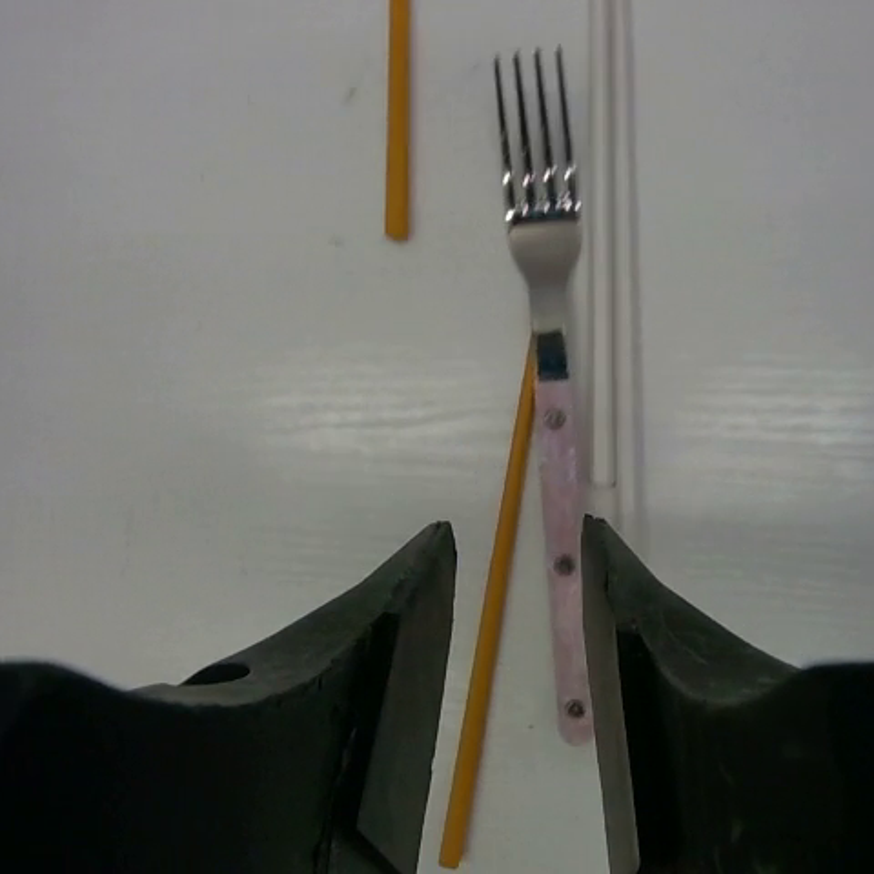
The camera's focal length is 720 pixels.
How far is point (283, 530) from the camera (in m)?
0.26
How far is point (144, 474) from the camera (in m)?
0.27
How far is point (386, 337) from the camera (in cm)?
25.5
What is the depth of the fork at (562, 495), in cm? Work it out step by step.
Physical span ≈ 19.4 cm
Opposite edges: (539, 174), (581, 742)
Apparent span = √((581 - 539)² + (742 - 174)²) = 570 px
Distance = focal length · physical span / apparent span = 720 · 19.4 / 570 = 24.5 cm
